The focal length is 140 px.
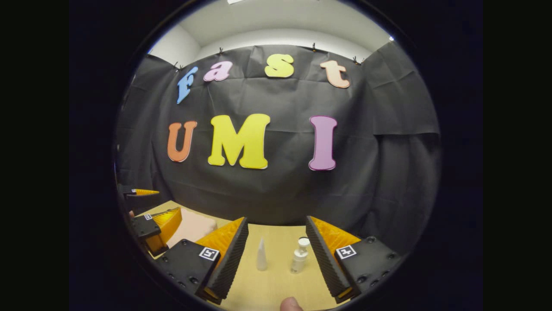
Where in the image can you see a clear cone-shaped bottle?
[261, 255]

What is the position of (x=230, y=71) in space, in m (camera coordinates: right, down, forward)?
(-0.289, -0.752, 0.718)

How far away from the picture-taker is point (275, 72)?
69.7cm

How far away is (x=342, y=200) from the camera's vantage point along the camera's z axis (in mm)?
796

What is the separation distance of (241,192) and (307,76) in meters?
0.909

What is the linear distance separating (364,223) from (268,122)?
3.476 ft

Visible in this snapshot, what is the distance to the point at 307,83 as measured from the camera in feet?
2.302

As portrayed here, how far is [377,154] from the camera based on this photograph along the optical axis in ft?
2.595

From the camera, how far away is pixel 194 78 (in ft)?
2.413

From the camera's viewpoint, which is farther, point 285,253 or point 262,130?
point 262,130

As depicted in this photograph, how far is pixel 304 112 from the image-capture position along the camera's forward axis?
0.716 meters

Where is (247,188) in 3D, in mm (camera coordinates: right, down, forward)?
(-144, 125, 784)

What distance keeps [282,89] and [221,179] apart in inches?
27.69

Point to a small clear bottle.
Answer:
(299, 256)

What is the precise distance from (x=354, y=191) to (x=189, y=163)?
110.6 cm

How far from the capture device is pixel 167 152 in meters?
0.833

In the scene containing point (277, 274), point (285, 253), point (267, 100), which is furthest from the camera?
point (267, 100)

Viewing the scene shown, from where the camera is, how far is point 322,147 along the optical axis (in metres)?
0.729

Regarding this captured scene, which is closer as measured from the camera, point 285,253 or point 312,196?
point 285,253
